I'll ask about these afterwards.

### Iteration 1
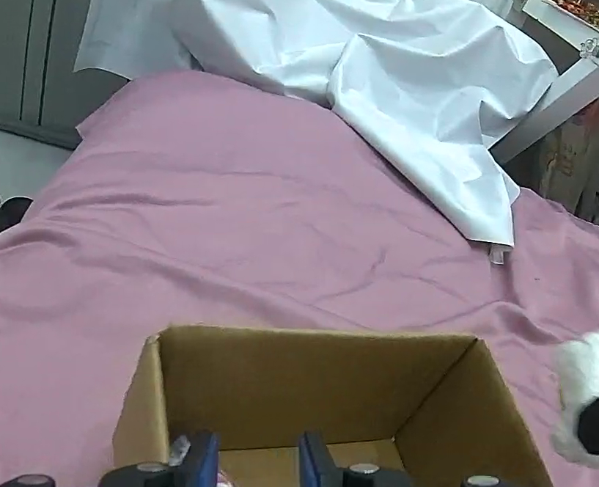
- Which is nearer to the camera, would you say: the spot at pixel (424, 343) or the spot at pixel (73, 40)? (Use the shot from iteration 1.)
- the spot at pixel (424, 343)

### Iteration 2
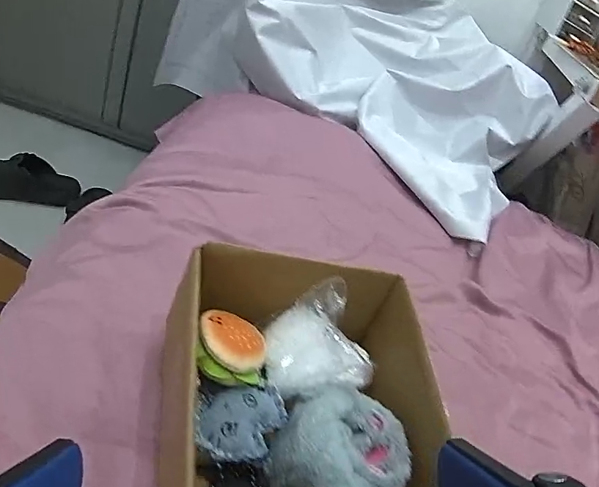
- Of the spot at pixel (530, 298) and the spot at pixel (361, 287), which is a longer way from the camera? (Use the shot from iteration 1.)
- the spot at pixel (530, 298)
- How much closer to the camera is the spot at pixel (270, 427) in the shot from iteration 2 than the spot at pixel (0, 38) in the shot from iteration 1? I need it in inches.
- 29.9 inches
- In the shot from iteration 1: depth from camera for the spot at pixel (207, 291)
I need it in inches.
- 13.4 inches
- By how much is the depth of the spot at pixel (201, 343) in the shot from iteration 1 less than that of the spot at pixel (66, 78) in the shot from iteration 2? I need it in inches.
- 47.1 inches
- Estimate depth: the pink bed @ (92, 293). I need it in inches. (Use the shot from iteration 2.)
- 16.3 inches
